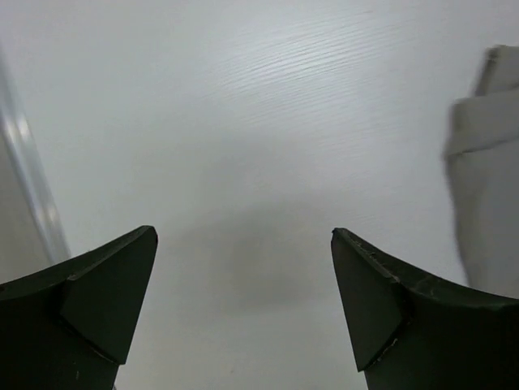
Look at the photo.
> what sideways move puts the gripper in line with the trousers @ 486,162? Reply in plain English.
Measured sideways from the fingers, the position of the trousers @ 486,162 is 246 mm right.
